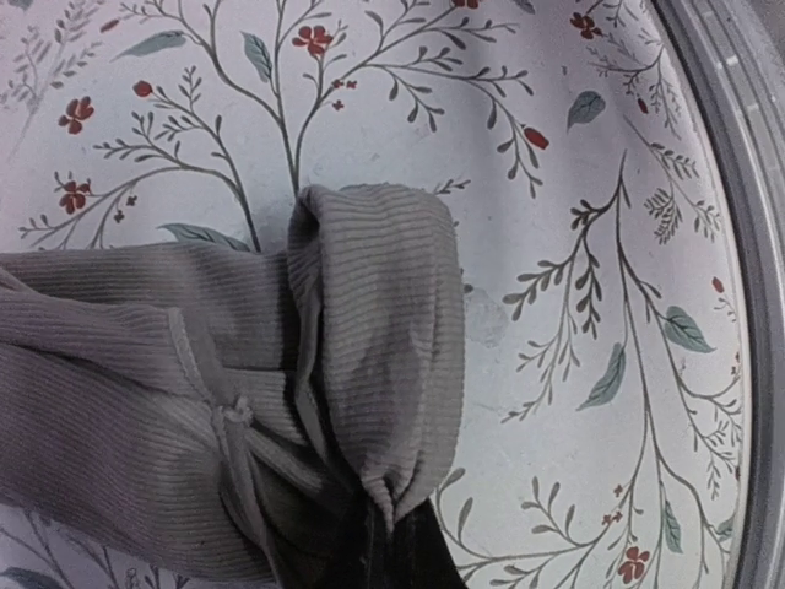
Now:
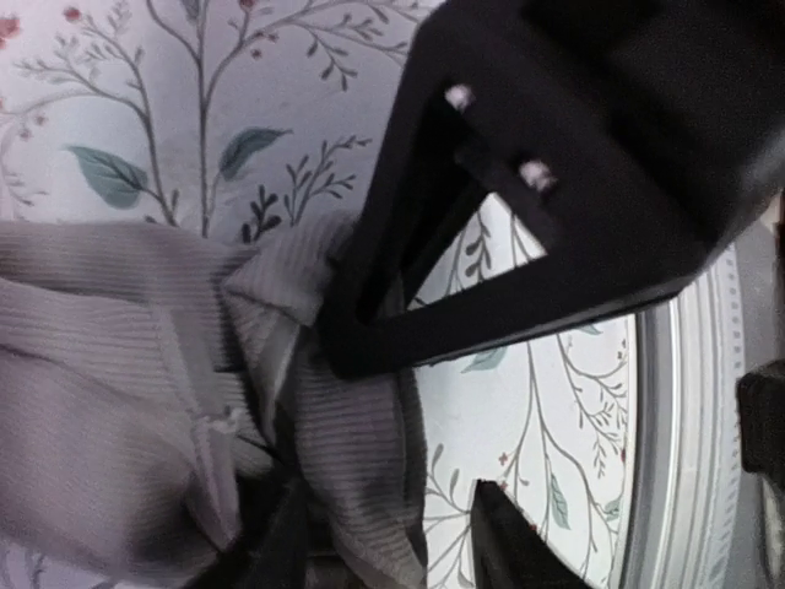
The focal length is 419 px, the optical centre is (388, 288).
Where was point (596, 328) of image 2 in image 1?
[709, 345]
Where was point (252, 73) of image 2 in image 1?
[337, 127]
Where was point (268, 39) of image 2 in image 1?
[347, 88]
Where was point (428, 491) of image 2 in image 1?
[545, 528]
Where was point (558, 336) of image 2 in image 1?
[672, 360]
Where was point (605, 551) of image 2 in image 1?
[716, 571]
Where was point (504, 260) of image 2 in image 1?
[614, 288]
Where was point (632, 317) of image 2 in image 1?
[745, 325]
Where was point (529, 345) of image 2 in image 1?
[643, 374]
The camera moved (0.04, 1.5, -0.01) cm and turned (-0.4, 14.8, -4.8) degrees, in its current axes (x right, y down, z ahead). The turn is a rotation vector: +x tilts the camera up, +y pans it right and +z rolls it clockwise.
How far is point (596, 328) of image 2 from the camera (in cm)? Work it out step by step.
Match in image 1: (709, 345)
Lens distortion: too large to triangulate
Estimated depth ≈ 16.7 cm
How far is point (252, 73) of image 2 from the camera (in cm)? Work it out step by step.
Match in image 1: (337, 127)
Lens distortion: too large to triangulate
Estimated depth ≈ 12.3 cm
